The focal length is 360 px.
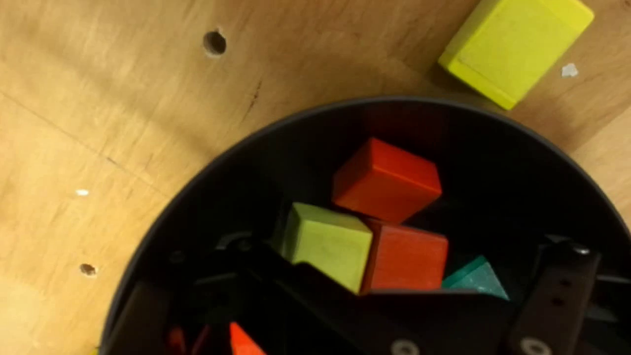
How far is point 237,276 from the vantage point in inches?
4.28

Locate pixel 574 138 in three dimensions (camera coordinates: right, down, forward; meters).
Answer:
(0.107, -0.017, 0.150)

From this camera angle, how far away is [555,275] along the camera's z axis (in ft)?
0.306

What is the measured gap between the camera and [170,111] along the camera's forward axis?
16.5cm

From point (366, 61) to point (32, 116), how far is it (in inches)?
6.30

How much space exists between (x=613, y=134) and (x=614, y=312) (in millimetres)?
75

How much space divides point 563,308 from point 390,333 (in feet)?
0.138

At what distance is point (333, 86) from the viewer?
15.2 cm

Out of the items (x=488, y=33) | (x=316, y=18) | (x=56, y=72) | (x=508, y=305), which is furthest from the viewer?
(x=56, y=72)

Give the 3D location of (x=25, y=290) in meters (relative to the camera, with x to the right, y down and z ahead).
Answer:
(-0.186, 0.070, 0.231)

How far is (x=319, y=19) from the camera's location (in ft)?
0.462

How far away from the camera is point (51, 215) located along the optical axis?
20.1cm

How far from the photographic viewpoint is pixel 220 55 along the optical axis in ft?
0.496

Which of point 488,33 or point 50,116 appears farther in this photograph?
point 50,116

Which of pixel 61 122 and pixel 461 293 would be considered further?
pixel 61 122

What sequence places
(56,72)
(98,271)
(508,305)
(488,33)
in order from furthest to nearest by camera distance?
(98,271) > (56,72) > (488,33) > (508,305)

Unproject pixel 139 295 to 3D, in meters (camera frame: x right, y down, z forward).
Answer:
(-0.044, 0.029, 0.091)

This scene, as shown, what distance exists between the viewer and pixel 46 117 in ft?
0.569

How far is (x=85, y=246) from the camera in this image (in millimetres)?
208

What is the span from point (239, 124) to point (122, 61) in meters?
0.056

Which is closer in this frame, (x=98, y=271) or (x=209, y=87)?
(x=209, y=87)

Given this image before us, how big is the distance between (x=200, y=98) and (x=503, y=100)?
0.400ft

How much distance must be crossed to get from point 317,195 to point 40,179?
14.9cm
